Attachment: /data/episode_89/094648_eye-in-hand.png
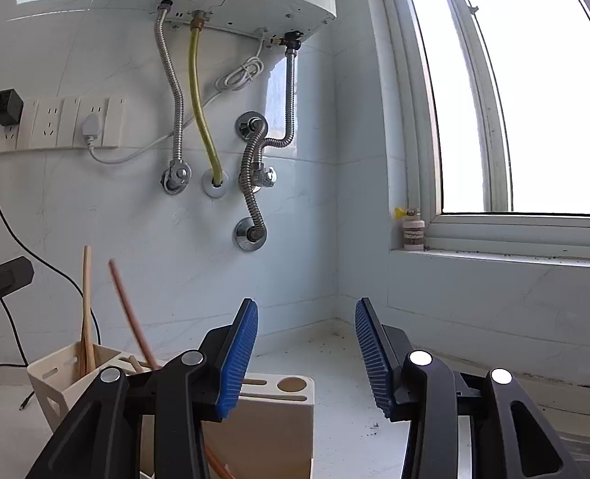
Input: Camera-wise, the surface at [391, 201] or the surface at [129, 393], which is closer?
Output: The surface at [129, 393].
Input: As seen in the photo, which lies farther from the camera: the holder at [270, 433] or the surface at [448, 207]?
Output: The surface at [448, 207].
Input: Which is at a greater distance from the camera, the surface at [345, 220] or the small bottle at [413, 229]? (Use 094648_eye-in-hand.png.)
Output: The surface at [345, 220].
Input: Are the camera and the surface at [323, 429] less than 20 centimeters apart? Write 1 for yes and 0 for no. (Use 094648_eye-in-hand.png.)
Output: 0
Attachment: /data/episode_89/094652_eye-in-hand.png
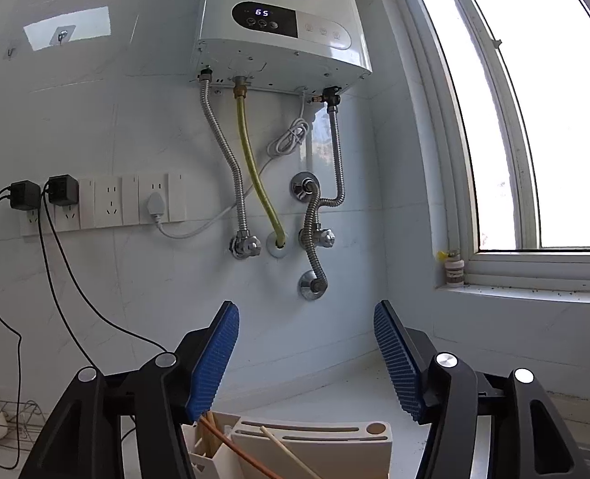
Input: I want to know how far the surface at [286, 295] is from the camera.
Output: Approx. 57.2 centimeters.
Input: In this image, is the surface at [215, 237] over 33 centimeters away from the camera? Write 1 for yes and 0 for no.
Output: 1
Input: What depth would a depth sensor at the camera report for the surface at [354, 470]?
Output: Approx. 20.2 centimeters.
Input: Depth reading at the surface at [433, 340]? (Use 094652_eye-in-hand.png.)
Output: Approx. 56.3 centimeters.
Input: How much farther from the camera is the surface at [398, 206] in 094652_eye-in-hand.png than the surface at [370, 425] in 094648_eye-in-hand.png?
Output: 32.9 centimeters.
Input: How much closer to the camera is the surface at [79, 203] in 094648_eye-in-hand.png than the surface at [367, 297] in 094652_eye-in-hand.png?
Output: 30.6 centimeters.
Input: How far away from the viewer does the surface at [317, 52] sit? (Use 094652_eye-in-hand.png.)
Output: Approx. 41.6 centimeters.
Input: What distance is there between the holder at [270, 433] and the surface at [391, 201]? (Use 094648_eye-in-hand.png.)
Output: Approx. 47.7 centimeters.
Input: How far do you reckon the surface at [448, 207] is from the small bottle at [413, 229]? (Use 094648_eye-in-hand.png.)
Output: Approx. 9.8 centimeters.
